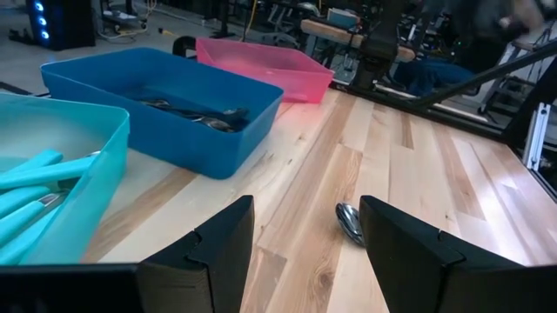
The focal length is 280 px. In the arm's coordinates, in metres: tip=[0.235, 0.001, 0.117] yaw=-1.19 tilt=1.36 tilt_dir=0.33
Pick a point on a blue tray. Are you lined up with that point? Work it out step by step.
Blue tray: at (117, 77)
Where the gripper would land if it went straight down: below the picture
Error right in the picture ~ -0.247 m
Error up in the picture ~ 0.353 m
Picture right, in the arm's axes = (cos(yaw), sin(yaw)) = (cos(-1.19), sin(-1.19)) = (0.372, -0.928)
Picture up, in the arm's axes = (-sin(yaw), cos(yaw)) = (0.928, 0.372)
Move = error right * picture right + error up * picture up = -0.247 * (0.372, -0.928) + 0.353 * (0.928, 0.372) = (0.236, 0.361) m
New position = tip + move = (0.235, 0.001) + (0.236, 0.361) = (0.471, 0.362) m
Distance to move = sqrt(0.236**2 + 0.361**2) = 0.431 m
Lined up (within 0.02 m)? 0.431 >= 0.02, so no
